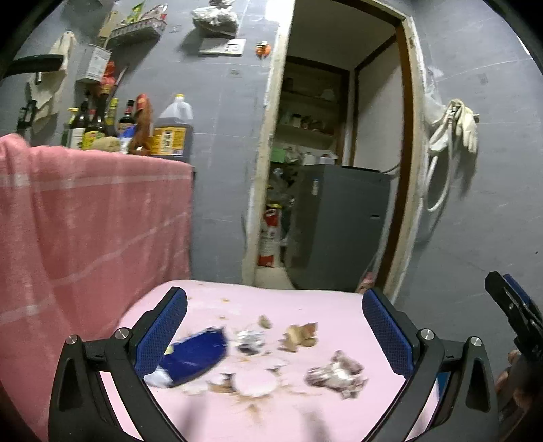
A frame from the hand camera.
Operator: Which is at less depth: the surface at <284, 162> or the surface at <388, 384>?
1. the surface at <284, 162> 2. the surface at <388, 384>
Robot: 2
Operator: Tell me if the surface at <276, 222> is nearer to the camera than 2 m.
1. Yes 2. No
Robot: 1
Operator: Order the surface at <280, 177> and the surface at <324, 192> by distance to the camera: which is closest?
1. the surface at <280, 177> 2. the surface at <324, 192>
Robot: 2
